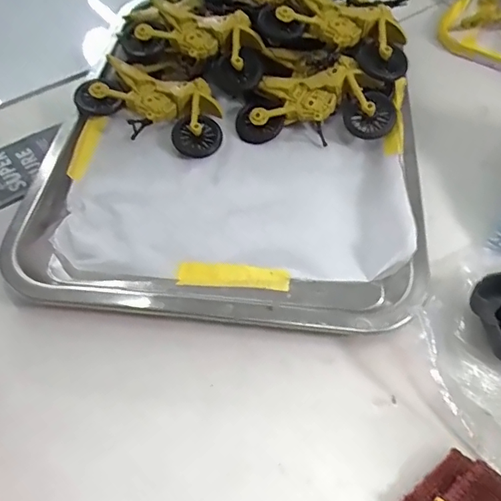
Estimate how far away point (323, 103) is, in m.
0.370
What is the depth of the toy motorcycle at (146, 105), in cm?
39.3
